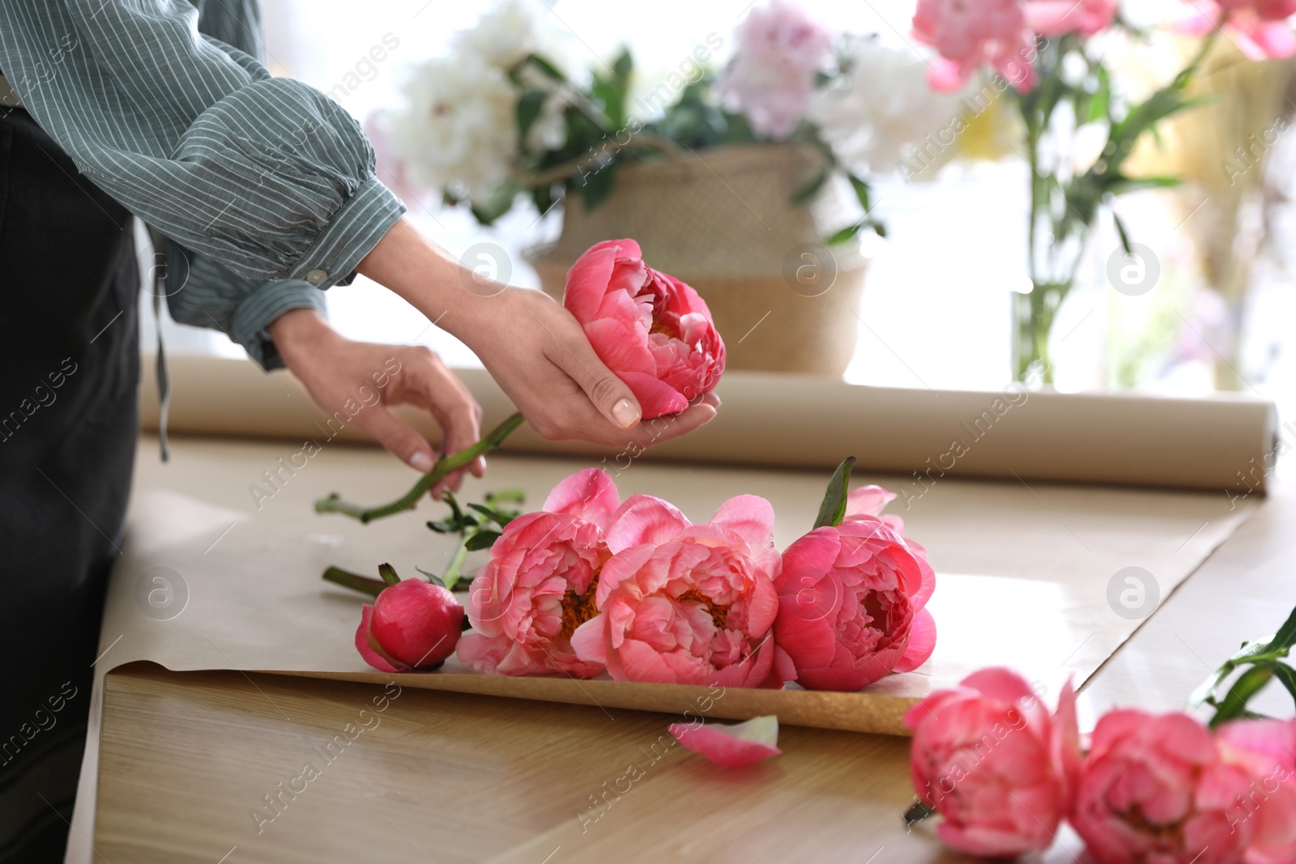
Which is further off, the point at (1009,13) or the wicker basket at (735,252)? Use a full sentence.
Of the point at (1009,13) and the wicker basket at (735,252), the one with the larger depth is the wicker basket at (735,252).

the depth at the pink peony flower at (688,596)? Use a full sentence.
The distance between the lens and the pink peony flower at (688,596) is 698 millimetres.

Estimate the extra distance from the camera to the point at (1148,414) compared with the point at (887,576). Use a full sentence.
The camera's distance to the point at (1148,414) is greater than its distance to the point at (887,576) by 470 millimetres.

